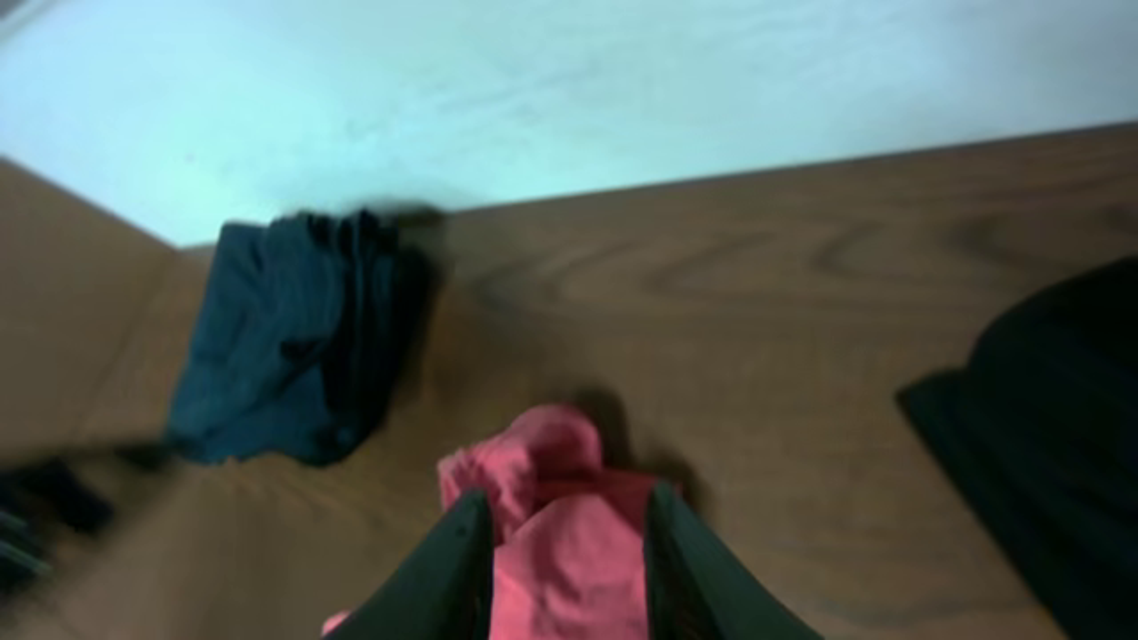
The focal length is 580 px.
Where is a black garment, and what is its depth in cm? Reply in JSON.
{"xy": [317, 290], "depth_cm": 58.0}
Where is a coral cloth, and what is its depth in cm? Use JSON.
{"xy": [566, 504], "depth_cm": 37.8}
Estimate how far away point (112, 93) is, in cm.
61.2
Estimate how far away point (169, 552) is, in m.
0.662
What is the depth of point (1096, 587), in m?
0.281
